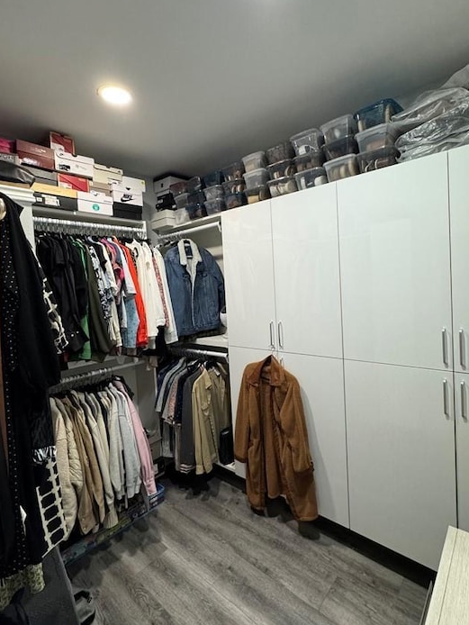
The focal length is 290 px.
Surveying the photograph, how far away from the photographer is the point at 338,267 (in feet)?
5.49

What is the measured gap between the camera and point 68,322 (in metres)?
1.77

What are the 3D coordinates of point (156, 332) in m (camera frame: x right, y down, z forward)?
(-0.55, 0.14, 2.15)

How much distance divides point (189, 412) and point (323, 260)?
4.94ft

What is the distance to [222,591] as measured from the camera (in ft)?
5.44

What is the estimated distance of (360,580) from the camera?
1637 millimetres

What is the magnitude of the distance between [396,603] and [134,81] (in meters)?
2.93

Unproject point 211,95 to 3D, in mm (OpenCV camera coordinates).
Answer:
(-127, -1229, 1613)

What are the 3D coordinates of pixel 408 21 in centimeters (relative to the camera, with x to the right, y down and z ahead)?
(73, -123, 114)

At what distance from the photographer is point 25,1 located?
1.05 metres

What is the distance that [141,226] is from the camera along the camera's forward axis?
93.7 inches

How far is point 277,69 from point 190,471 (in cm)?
277

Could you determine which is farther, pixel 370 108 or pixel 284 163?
pixel 284 163

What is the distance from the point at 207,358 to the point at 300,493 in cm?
123

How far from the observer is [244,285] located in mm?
2163

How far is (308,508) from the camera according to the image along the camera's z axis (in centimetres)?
189

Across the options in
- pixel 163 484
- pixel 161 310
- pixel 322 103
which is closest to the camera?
pixel 322 103

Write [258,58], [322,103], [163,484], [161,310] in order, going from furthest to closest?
1. [163,484]
2. [161,310]
3. [322,103]
4. [258,58]

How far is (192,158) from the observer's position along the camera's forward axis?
246 centimetres

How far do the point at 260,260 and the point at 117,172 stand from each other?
1.26 meters

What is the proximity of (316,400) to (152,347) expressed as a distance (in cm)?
125

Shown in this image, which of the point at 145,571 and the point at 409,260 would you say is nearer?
the point at 409,260

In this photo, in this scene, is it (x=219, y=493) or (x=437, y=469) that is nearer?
(x=437, y=469)
